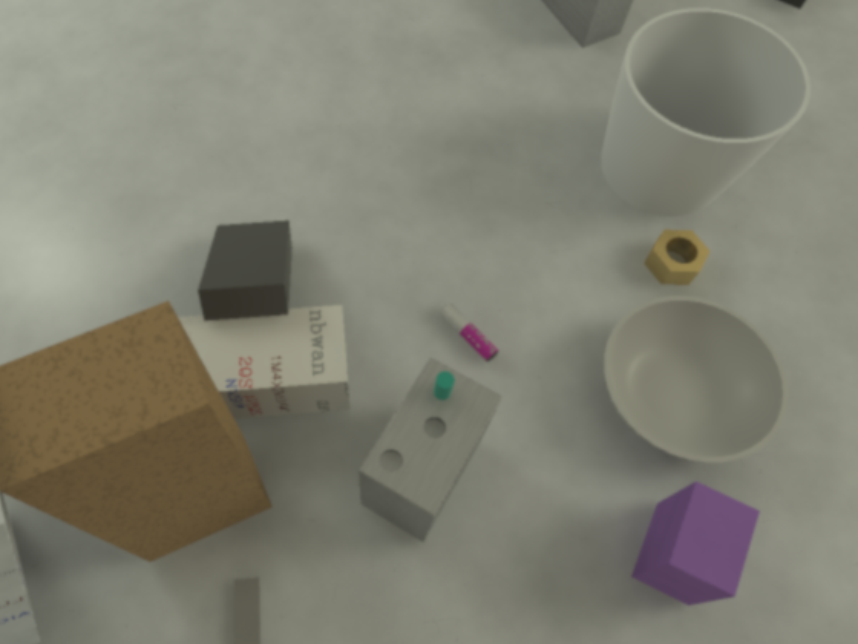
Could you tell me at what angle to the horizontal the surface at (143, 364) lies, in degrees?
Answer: 0 degrees
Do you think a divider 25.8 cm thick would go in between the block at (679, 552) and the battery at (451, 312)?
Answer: no
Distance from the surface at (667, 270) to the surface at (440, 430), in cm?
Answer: 21.0 cm
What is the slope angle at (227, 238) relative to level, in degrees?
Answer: 32 degrees
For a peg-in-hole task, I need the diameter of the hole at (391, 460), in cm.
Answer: 1.1 cm
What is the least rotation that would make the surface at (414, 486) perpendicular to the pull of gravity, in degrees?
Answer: 0 degrees
